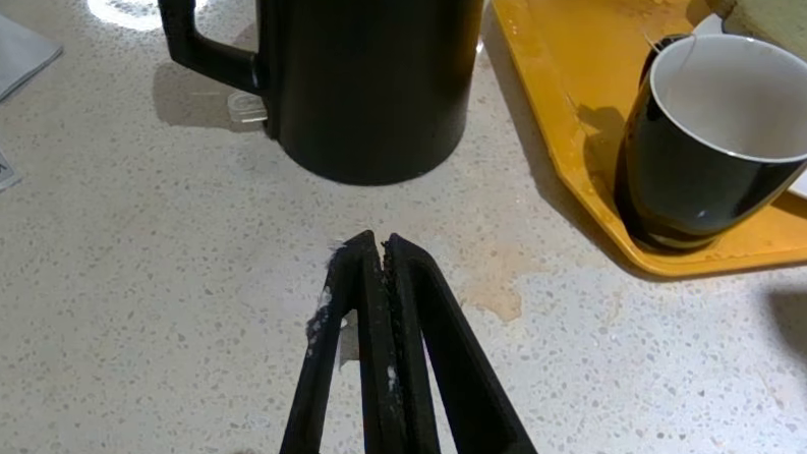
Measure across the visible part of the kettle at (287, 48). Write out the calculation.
Real size ≈ 17.5 cm
Opposite edges: (168, 48), (475, 48)
Apparent size = 475 - 168 = 307 px
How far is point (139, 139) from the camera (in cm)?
44.5
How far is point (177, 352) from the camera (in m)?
0.36
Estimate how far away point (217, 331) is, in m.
0.37
